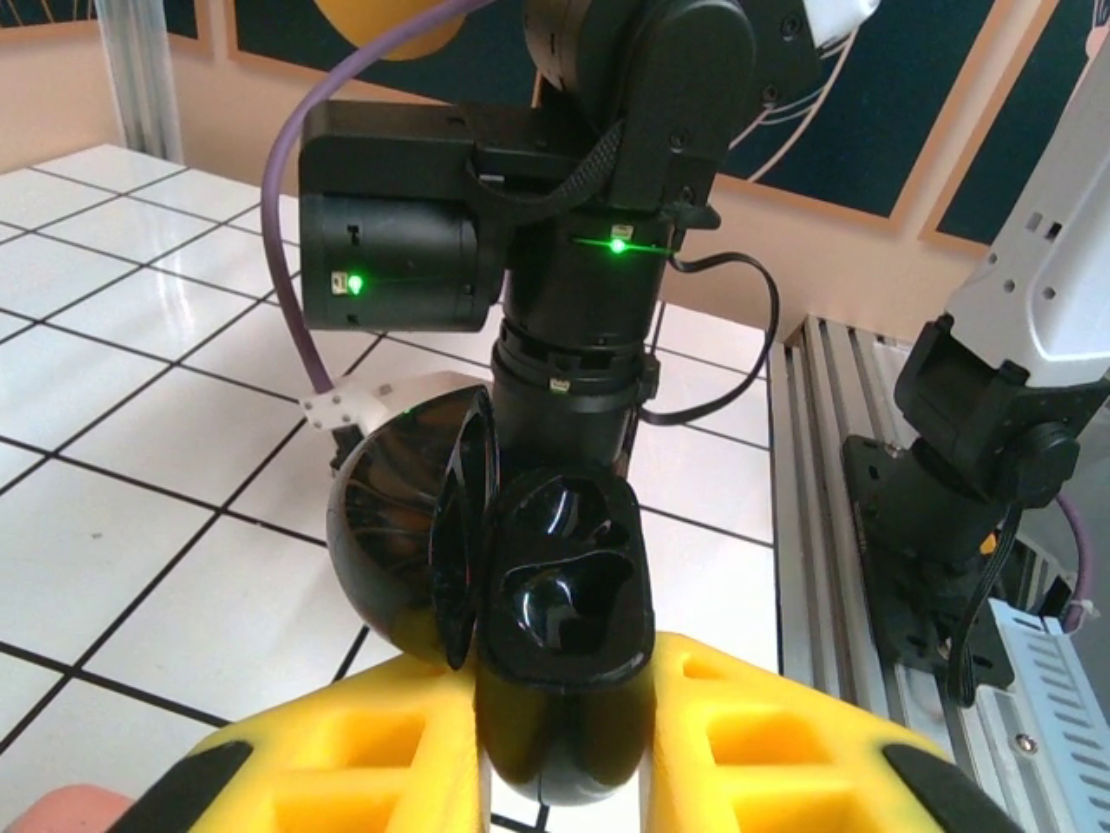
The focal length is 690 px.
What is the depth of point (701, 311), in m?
0.719
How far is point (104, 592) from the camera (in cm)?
30.9
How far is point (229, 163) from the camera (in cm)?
75.4
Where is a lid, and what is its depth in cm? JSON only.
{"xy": [406, 531], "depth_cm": 7.1}
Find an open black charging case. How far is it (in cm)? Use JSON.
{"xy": [564, 608], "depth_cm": 8.1}
